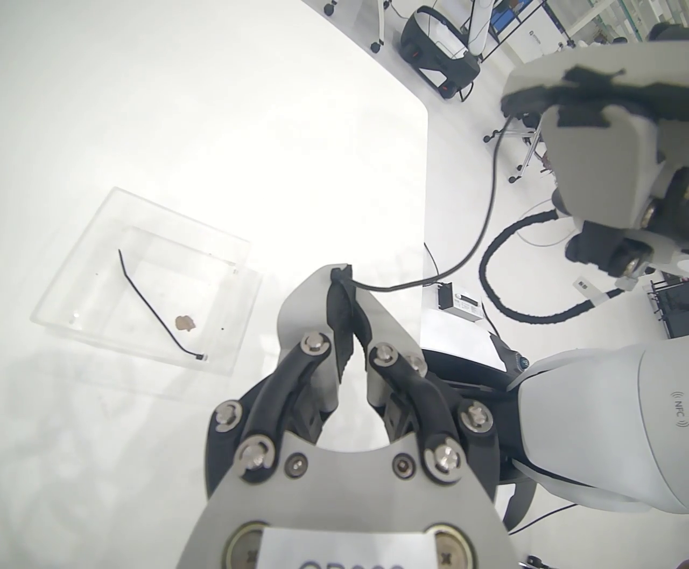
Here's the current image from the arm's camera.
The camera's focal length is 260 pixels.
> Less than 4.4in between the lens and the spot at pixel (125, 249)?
No.
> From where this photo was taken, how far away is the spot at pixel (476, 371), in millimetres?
I'd estimate 720mm.
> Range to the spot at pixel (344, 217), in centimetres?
About 31.5cm.
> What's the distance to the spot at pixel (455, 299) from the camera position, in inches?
Roughly 48.1in from the viewpoint.
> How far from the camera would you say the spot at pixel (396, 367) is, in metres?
Its depth is about 0.084m.
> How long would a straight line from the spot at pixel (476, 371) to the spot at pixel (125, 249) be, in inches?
Looks like 31.4in.
